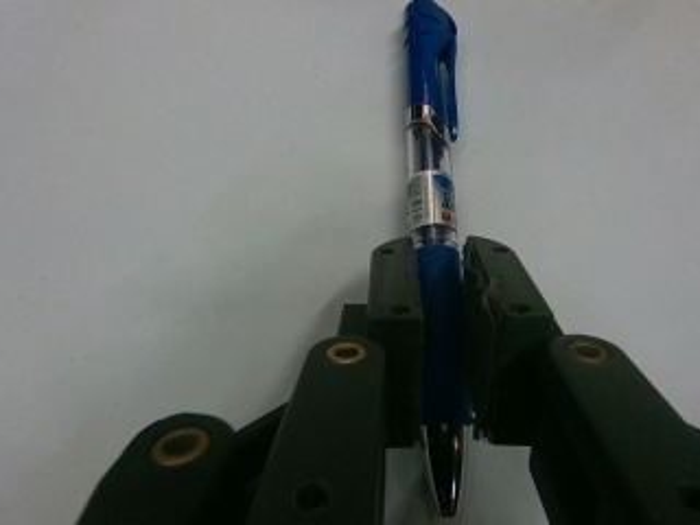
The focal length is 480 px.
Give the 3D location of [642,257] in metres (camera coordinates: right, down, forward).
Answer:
(0.072, -0.001, 0.111)

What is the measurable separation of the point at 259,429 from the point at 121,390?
0.182 ft

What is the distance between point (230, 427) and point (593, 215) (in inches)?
3.97

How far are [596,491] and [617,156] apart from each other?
0.336ft

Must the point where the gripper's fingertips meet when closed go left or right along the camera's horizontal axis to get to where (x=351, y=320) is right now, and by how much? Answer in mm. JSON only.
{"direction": "left", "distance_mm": 20}

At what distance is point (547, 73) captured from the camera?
139mm

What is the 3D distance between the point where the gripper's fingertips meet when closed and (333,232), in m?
0.030

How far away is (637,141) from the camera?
4.96 inches

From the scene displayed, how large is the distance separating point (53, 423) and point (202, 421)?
0.063 metres

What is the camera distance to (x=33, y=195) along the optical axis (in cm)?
13.4

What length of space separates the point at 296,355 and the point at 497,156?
75mm

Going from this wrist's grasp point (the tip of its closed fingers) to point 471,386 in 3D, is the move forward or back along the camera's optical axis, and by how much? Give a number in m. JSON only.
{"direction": "back", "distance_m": 0.033}

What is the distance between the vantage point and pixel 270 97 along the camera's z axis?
0.143 metres

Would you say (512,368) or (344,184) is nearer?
(512,368)

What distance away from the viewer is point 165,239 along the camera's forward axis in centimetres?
12.5

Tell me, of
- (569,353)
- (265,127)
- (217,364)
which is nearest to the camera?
(569,353)

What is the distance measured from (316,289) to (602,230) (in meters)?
0.073

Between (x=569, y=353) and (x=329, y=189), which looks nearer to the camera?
(x=569, y=353)

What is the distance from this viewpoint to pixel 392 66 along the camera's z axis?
14.5 centimetres

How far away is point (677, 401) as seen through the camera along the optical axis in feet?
0.315

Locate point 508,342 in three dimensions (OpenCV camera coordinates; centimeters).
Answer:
(2.4, 1.2, 7.0)

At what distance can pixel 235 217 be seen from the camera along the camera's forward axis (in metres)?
0.126

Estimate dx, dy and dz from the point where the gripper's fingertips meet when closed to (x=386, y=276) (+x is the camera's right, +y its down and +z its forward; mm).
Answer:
(-14, -5, -28)

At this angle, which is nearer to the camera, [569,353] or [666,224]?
[569,353]

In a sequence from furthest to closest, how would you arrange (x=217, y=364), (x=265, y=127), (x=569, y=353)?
1. (x=265, y=127)
2. (x=217, y=364)
3. (x=569, y=353)

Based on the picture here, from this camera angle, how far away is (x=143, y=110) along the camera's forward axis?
145 millimetres

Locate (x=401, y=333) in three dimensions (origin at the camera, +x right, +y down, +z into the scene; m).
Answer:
(0.008, 0.011, 0.072)
